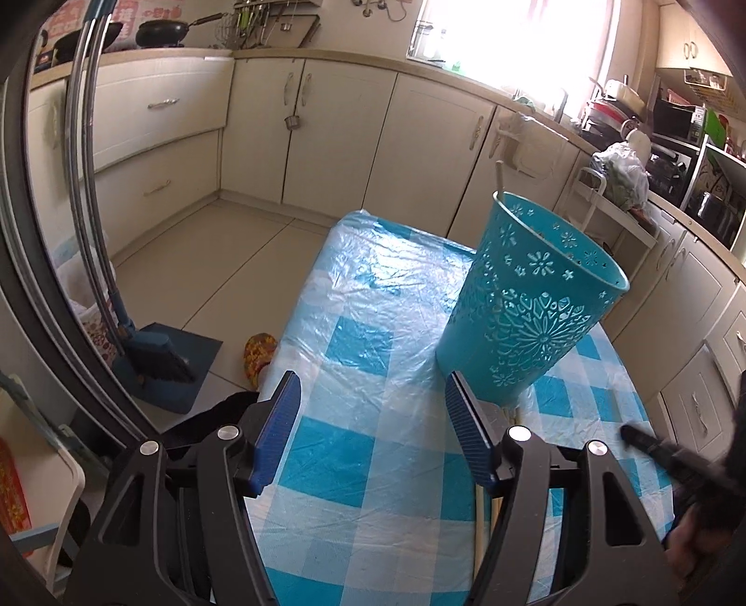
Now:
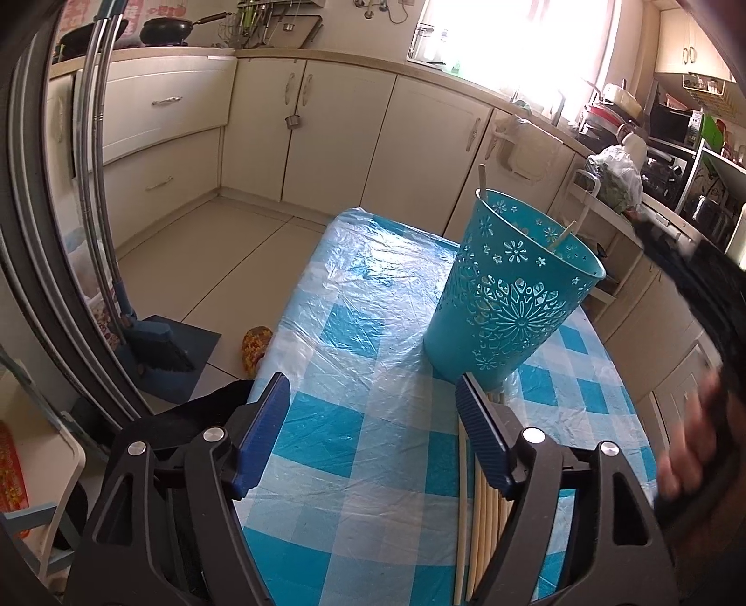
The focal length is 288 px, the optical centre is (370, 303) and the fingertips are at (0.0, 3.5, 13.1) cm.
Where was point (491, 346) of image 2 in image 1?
[510, 362]
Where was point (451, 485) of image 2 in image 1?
[467, 510]
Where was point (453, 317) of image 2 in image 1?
[469, 332]
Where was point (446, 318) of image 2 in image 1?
[461, 332]
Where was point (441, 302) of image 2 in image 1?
[456, 314]
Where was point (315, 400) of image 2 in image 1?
[322, 424]
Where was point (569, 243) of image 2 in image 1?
[587, 249]
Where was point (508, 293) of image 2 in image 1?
[531, 308]
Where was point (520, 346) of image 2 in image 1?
[541, 362]
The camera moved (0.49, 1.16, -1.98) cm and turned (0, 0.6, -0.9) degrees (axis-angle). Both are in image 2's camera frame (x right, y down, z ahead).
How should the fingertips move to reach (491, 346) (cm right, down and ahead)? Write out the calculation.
Match in image 1: (510, 362)
Lens distortion: too large to triangulate
Estimated depth ~ 21.5 cm
Right of the camera ~ 9.7 cm
Down from the camera ~ 3.4 cm
Offset = (right, down, depth) - fingertips = (9.7, 3.4, 21.5) - (0.0, 3.5, 13.1) = (9.7, -0.1, 8.4) cm
Between the fingers? no
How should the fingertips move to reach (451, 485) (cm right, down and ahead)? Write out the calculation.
Match in image 1: (467, 510)
Lens distortion: too large to triangulate
Estimated depth ~ 17.9 cm
Right of the camera ~ 6.1 cm
Down from the camera ~ 13.8 cm
Offset = (right, down, depth) - fingertips = (6.1, 13.8, 17.9) - (0.0, 3.5, 13.1) = (6.1, 10.3, 4.8) cm
Between the fingers? no
